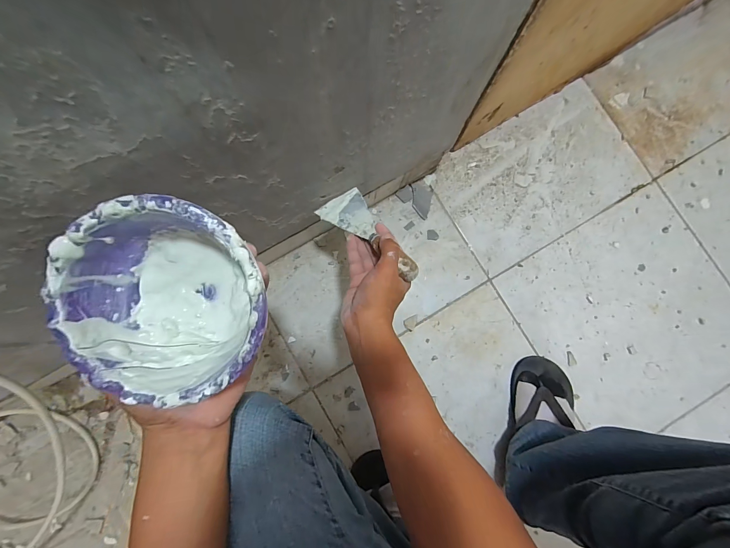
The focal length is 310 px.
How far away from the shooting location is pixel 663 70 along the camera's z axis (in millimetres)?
662

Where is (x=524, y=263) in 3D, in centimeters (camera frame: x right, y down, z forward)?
(31.7, -2.0, 62.0)

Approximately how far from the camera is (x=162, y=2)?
0.14m

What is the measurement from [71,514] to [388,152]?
0.85 metres

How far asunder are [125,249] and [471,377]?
1.878 ft

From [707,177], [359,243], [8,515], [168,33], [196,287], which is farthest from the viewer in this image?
[707,177]

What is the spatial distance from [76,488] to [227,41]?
2.574ft

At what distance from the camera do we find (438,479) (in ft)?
0.87

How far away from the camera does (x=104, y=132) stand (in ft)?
0.58

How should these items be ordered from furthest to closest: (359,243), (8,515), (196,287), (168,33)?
(8,515), (359,243), (196,287), (168,33)

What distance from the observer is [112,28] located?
0.14 meters

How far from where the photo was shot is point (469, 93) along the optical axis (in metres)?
0.38

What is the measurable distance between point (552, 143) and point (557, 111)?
6.7 centimetres

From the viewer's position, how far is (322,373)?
23.51 inches

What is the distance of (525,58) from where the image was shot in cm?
42.6

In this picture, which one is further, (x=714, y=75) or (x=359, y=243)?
(x=714, y=75)

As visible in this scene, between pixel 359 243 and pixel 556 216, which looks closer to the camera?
pixel 359 243

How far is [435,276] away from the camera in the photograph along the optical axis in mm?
618

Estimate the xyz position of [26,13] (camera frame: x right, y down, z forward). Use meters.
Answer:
(-0.127, -0.098, 0.117)

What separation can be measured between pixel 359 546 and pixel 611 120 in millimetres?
853

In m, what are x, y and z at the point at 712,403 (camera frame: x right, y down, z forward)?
(0.675, 0.251, 0.606)

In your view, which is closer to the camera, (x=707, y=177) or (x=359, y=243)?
(x=359, y=243)

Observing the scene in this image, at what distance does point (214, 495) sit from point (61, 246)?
0.672ft
